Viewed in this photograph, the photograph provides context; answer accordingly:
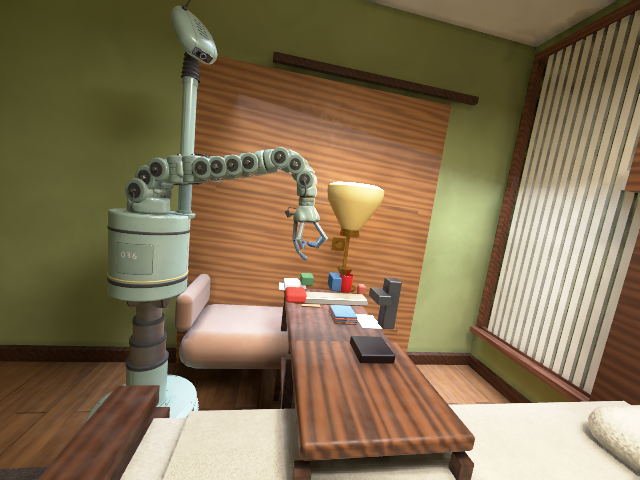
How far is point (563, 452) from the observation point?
769 mm

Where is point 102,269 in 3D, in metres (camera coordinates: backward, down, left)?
(-1.786, 0.203, 1.494)

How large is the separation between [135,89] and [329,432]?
212.0 centimetres

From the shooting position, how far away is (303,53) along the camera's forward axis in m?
1.78

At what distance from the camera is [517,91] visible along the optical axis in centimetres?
208.1

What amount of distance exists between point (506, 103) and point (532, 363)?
1.95 m

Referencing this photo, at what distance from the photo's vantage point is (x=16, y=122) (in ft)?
5.18

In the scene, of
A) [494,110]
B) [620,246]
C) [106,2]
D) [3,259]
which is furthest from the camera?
[494,110]

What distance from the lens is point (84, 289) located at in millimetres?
1788

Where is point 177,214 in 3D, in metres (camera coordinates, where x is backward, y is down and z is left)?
(-1.103, -0.108, 0.604)

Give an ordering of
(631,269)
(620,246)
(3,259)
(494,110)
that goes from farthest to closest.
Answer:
(494,110) → (3,259) → (620,246) → (631,269)

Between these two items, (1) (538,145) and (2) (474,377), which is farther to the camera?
(2) (474,377)

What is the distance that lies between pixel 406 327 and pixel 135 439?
6.330ft

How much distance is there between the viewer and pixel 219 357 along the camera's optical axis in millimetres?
1445

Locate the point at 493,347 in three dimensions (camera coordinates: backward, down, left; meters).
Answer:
(-2.170, 0.897, -1.448)

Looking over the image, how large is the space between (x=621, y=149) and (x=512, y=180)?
2.065 feet

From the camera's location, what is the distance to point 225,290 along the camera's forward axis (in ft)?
6.16

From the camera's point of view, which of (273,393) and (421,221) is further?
(421,221)

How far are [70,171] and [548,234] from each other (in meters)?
3.17

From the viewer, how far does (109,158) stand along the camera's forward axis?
1689 mm

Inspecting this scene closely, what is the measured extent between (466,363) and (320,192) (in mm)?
2036

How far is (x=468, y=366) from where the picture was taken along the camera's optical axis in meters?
2.35

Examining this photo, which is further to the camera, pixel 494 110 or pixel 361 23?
pixel 494 110
